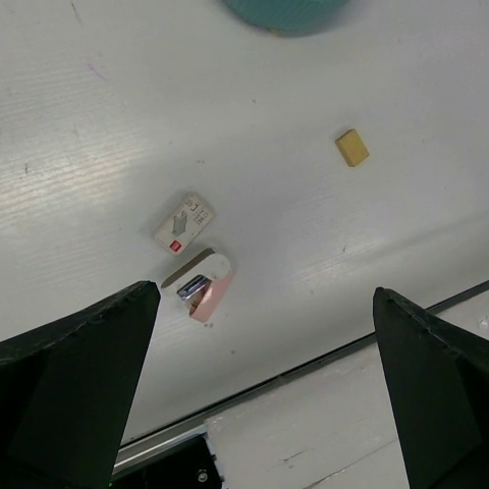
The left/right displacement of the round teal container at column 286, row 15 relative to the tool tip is 10 millimeters right.
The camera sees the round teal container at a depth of 346 millimeters.
